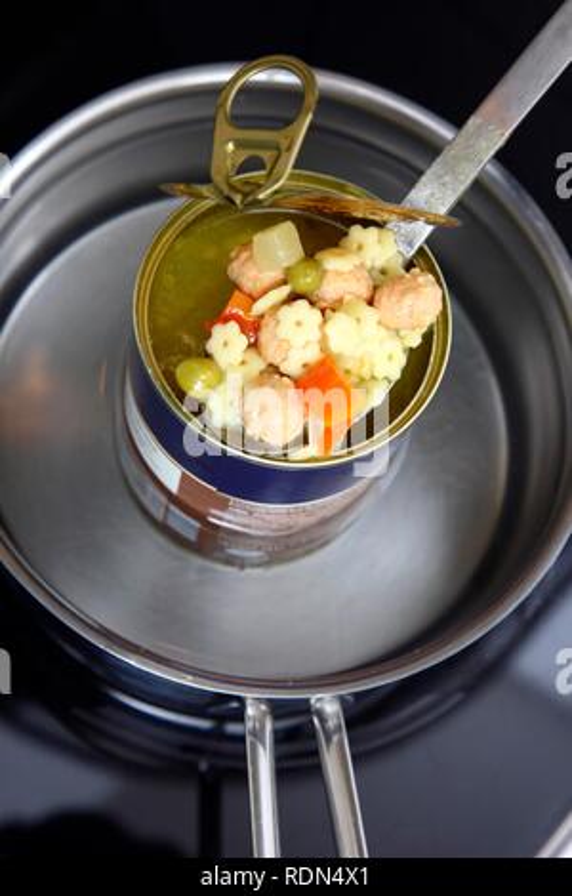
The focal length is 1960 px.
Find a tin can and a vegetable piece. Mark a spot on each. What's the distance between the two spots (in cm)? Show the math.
Tin can: pixel (229, 473), depth ≈ 47.0 cm
Vegetable piece: pixel (326, 403), depth ≈ 45.7 cm
Gap across the image ≈ 2.8 cm
Depth gap = 47.0 - 45.7 = 1.3 cm
Total distance = √(gap across the image² + depth gap²) = √(2.8² + 1.3²) = 3.1 cm
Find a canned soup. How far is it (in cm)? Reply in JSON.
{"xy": [286, 328], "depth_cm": 45.9}
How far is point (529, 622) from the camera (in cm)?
53.8
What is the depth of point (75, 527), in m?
0.521
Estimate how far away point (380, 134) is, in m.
0.548
